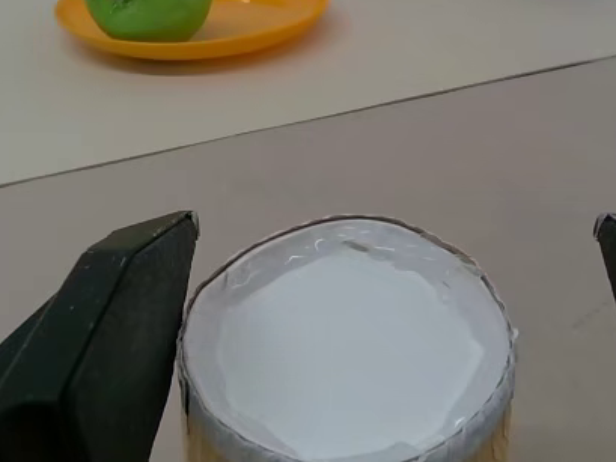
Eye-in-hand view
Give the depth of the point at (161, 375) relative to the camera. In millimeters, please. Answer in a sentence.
In this image, the depth of the point at (161, 375) is roughly 91 millimetres.

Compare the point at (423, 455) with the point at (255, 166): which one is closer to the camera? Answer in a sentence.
Between the point at (423, 455) and the point at (255, 166), the one more in the foreground is the point at (423, 455).

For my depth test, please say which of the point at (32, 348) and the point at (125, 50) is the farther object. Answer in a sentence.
Of the point at (32, 348) and the point at (125, 50), the camera is farther from the point at (125, 50).

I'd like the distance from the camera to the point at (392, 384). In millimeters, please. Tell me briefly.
The point at (392, 384) is at a depth of 84 millimetres.

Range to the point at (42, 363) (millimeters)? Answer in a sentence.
The range from the camera to the point at (42, 363) is 64 millimetres.

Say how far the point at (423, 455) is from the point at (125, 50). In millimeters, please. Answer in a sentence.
Measured point to point, the point at (423, 455) and the point at (125, 50) are 350 millimetres apart.

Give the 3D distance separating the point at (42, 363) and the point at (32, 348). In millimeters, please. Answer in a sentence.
Measured point to point, the point at (42, 363) and the point at (32, 348) are 3 millimetres apart.

